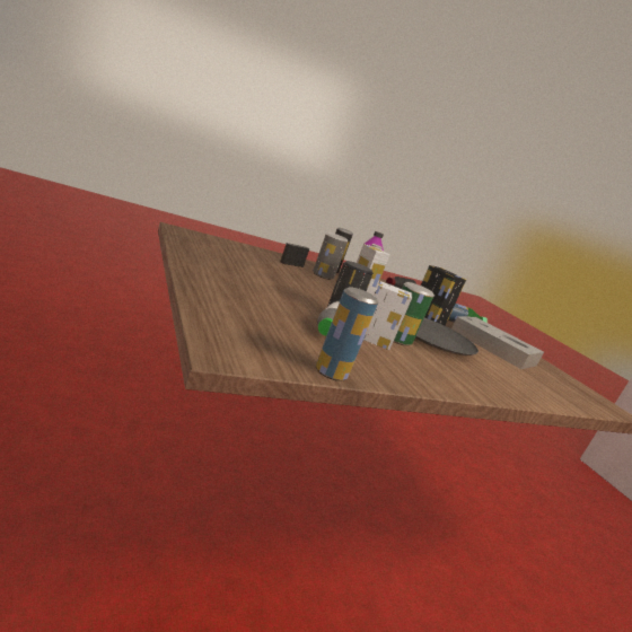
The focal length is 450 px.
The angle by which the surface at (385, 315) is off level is 90°.
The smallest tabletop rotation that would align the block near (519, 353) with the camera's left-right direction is 47°.
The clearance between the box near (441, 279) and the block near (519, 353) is 2.8 cm.
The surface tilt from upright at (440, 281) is 0°.
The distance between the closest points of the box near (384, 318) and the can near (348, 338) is 18.5 cm.
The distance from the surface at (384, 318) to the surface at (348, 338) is 24.2 cm.
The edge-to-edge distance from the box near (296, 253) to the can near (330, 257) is 3.2 cm.
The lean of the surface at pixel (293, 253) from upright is 1°.
